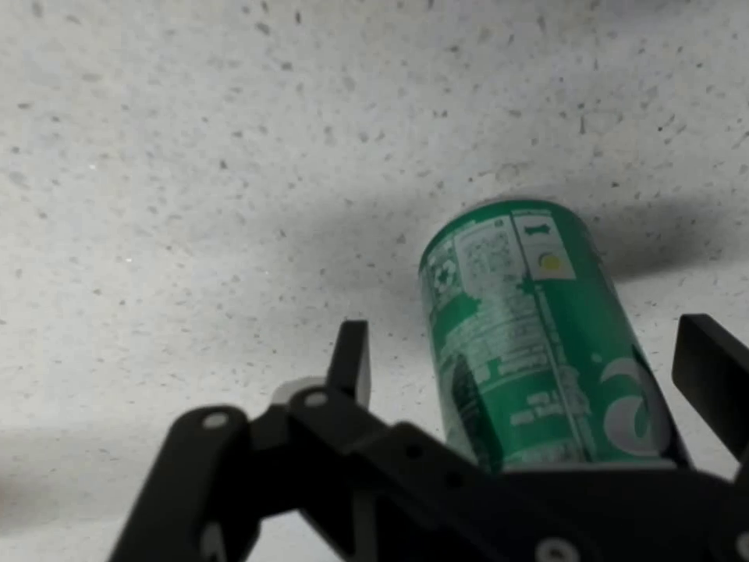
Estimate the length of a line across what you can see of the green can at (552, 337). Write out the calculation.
Actual span ≈ 5.3 cm
Endpoints: (433, 358), (629, 325)
Span in the image = sqrt((629 - 433)^2 + (358 - 325)^2) = 199 px
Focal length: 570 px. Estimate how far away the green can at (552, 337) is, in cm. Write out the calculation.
Distance from the camera = focal length * actual span / span in the image = 570 * 5.3 / 199 = 15.2 cm
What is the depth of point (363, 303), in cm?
20.3
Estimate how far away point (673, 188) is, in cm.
18.1
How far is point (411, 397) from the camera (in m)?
0.255
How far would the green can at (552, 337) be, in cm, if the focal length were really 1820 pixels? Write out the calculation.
Distance from the camera = focal length * actual span / span in the image = 1820 * 5.3 / 199 = 48.5 cm
